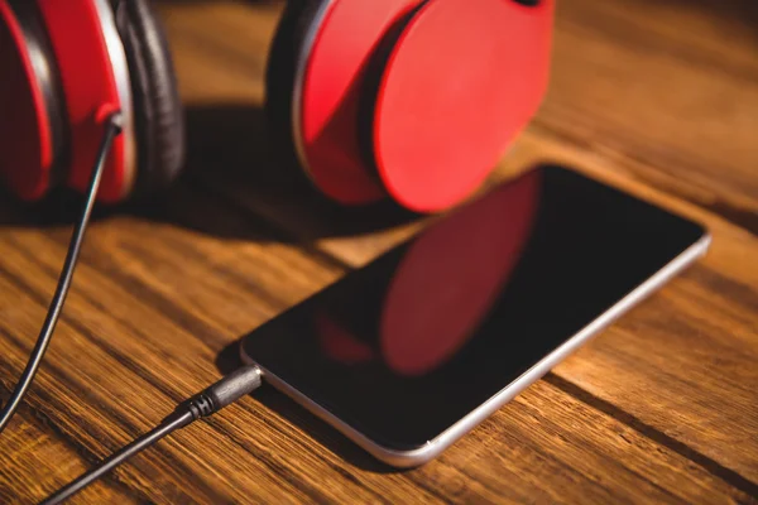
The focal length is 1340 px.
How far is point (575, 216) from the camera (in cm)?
44.1
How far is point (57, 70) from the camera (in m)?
0.41
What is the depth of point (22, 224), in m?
0.44
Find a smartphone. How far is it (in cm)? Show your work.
Pixel: (469, 309)
Edge pixels: (294, 397), (685, 219)
Size in the image = sqrt((685 - 294)**2 + (397 - 219)**2) = 430 px
Physical size ~ 12.9 cm
Distance = focal length * physical size / size in the image = 1340 * 12.9 / 430 = 40.2 cm
